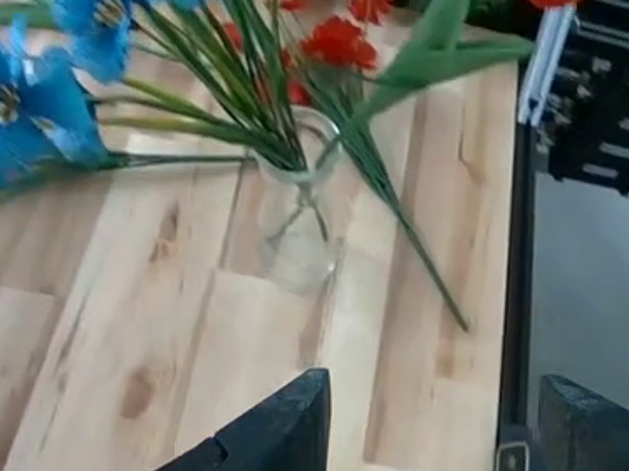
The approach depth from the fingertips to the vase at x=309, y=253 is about 0.308 m.
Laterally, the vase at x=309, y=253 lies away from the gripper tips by 0.075 m left.
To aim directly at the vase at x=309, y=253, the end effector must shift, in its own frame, down.
